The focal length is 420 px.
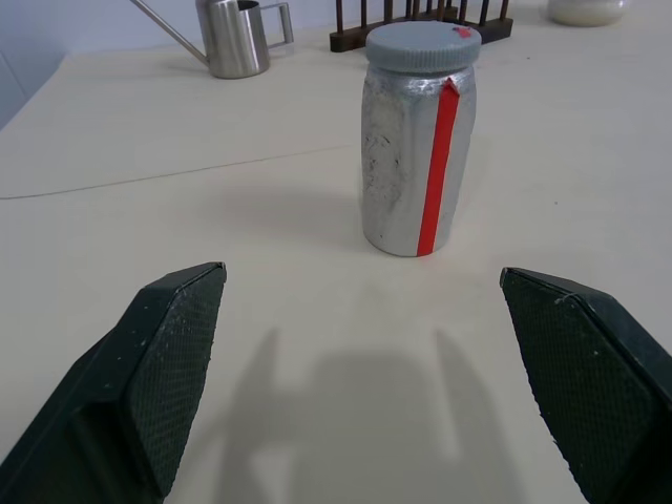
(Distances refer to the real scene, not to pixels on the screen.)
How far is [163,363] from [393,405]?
10.8cm

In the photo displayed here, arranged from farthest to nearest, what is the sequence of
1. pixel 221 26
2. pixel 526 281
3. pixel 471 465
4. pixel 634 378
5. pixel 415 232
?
pixel 221 26 → pixel 415 232 → pixel 471 465 → pixel 526 281 → pixel 634 378

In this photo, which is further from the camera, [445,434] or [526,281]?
[445,434]

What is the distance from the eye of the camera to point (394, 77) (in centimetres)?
16.9

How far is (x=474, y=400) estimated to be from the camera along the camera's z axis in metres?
0.16

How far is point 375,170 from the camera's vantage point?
0.20 metres

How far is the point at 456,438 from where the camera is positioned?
0.14 m

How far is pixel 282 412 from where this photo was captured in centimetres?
15.5

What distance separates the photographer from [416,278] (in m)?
0.21

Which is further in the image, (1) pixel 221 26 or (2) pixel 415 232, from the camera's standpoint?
(1) pixel 221 26

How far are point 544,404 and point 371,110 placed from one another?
13.9 cm

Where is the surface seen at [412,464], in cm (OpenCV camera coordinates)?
(2.6, 7.2, 13.8)

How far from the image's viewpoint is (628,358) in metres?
0.06

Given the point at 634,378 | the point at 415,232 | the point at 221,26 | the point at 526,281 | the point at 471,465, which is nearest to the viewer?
the point at 634,378

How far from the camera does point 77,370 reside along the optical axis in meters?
0.06

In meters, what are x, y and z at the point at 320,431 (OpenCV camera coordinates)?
(-0.005, 0.065, 0.149)

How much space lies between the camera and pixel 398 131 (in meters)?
0.18

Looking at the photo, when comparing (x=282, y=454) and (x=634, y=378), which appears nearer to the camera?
(x=634, y=378)

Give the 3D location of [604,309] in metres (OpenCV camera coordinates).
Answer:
(0.047, 0.010, 0.072)

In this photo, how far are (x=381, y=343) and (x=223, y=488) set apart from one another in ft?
0.26

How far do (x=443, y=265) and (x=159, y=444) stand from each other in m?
0.17
